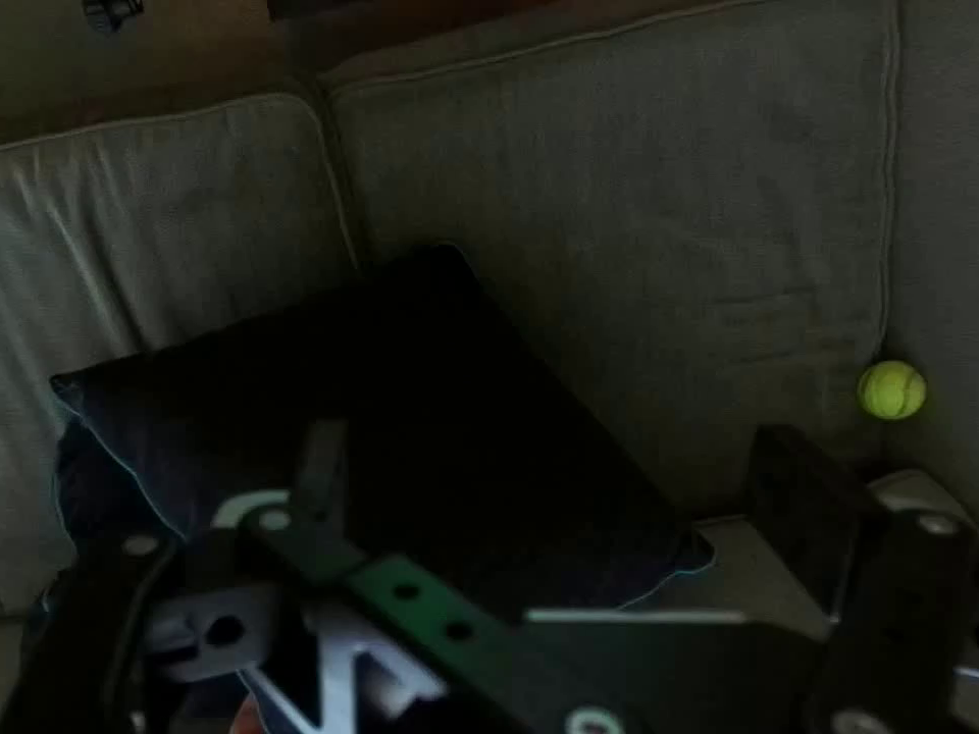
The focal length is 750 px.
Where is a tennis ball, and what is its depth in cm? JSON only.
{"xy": [891, 389], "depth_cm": 78.4}
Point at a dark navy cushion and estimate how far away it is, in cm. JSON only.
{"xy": [399, 409], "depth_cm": 63.3}
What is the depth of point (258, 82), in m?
0.789
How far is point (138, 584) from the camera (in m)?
0.098
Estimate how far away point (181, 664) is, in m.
0.113
